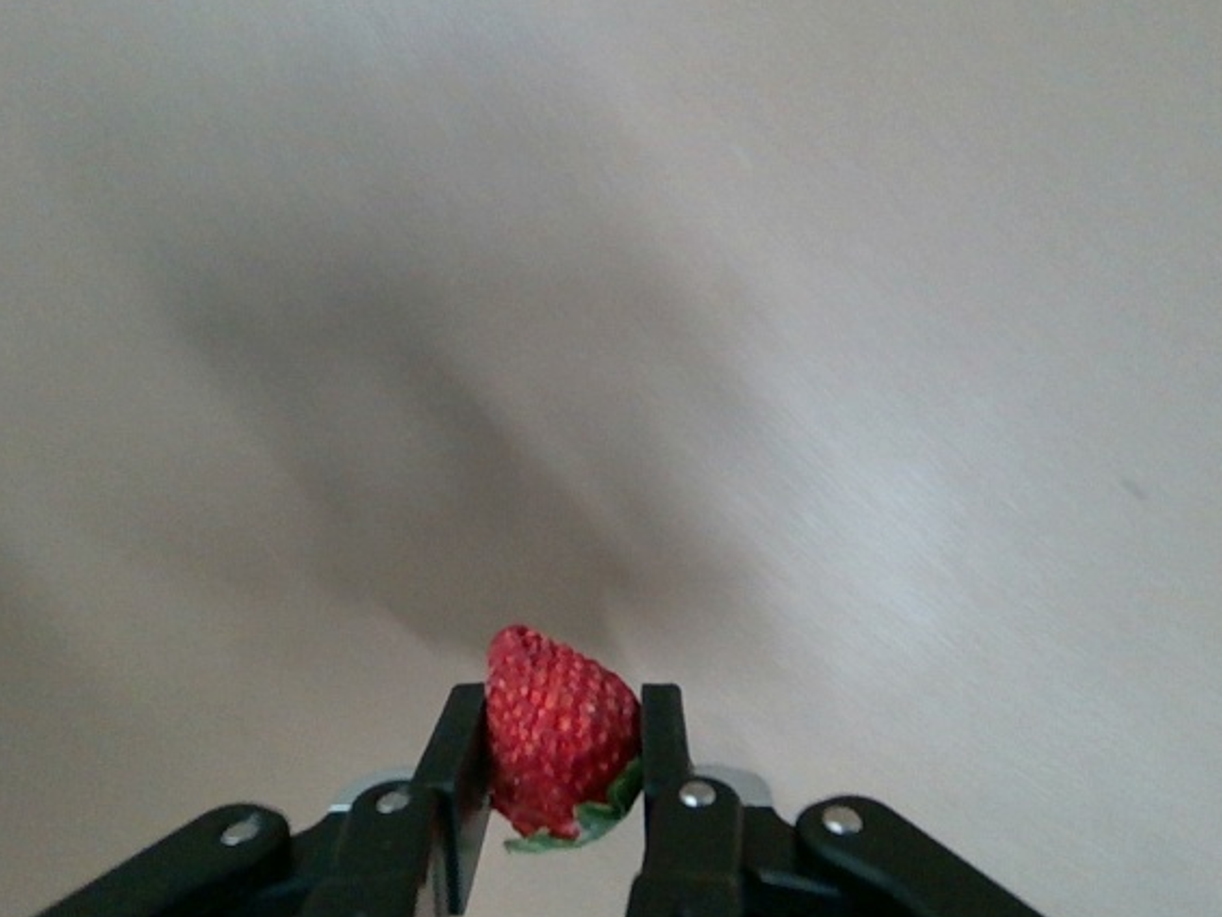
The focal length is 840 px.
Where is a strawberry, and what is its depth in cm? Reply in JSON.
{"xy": [561, 714], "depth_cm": 13.8}
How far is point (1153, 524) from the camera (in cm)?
17.8
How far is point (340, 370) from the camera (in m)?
0.18
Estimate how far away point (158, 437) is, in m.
0.18
